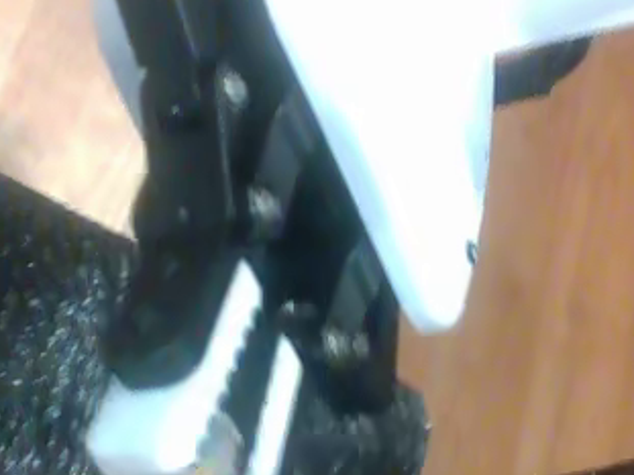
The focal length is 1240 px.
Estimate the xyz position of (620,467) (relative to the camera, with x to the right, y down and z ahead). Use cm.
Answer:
(15.1, 11.5, 61.7)

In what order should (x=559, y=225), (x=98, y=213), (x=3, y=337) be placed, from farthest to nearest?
1. (x=559, y=225)
2. (x=98, y=213)
3. (x=3, y=337)

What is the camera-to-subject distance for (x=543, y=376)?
1856 mm

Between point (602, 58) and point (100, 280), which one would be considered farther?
point (602, 58)

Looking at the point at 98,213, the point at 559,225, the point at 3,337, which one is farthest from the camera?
the point at 559,225

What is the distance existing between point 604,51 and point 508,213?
412 millimetres

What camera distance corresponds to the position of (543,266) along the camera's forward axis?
1.922 metres

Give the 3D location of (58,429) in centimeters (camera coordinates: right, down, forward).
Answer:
(-10.9, 8.1, 52.1)

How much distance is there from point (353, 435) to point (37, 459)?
0.534 ft

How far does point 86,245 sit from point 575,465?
1422mm

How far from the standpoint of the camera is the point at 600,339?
1951 mm

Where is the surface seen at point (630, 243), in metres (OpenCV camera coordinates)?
(0.517, 0.011, 2.054)

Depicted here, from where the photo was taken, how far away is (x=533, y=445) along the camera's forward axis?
5.929ft

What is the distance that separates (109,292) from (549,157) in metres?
1.522

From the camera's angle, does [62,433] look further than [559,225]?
No

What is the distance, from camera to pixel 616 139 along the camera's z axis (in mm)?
2104

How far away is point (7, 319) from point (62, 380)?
0.035 m

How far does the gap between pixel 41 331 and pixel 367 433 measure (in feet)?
0.573

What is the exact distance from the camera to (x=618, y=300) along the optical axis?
2000mm

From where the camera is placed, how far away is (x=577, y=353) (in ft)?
6.270

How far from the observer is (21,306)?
524 millimetres

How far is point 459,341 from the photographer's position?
1780 mm
